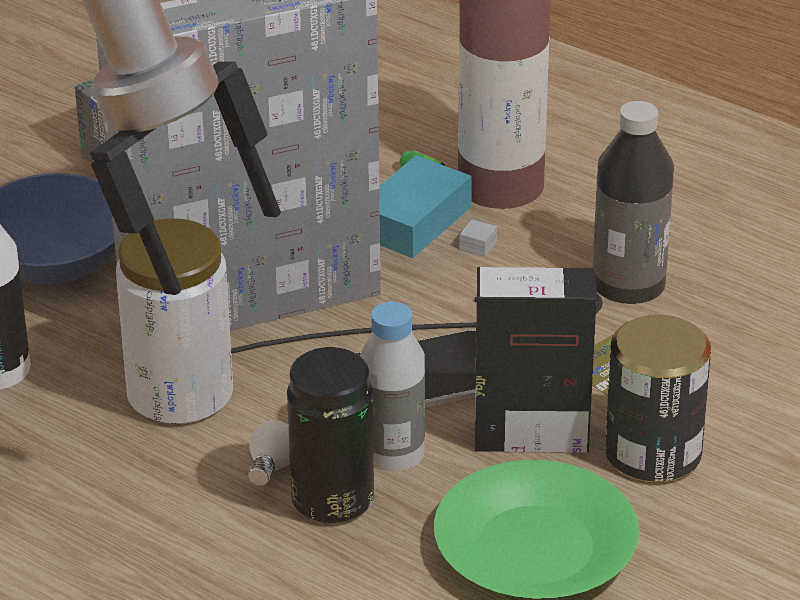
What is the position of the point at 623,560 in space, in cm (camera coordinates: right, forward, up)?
(16.1, 185.7, -18.7)

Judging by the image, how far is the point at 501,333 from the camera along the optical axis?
1913mm

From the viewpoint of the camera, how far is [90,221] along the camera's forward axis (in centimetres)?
220.3

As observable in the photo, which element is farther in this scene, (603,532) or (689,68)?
(689,68)

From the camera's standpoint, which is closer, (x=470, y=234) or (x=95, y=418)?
(x=95, y=418)

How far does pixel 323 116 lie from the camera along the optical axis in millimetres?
2017

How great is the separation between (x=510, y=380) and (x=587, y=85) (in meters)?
0.535

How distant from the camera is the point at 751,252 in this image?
86.16 inches

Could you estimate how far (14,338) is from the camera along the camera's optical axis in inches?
79.87

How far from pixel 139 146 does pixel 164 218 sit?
2.87 inches

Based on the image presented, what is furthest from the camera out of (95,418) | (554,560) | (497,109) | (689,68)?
(689,68)

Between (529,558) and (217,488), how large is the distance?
0.247 meters

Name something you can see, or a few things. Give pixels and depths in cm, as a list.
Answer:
- block [421, 204]: 219.1 cm
- bulb [268, 451]: 194.2 cm

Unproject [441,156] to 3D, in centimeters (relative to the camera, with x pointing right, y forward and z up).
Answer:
(3.7, 230.6, 12.8)

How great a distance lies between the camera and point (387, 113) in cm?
236.3

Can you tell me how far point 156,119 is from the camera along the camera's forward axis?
163.0 centimetres

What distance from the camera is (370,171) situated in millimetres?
2065

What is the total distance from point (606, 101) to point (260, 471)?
0.620 metres
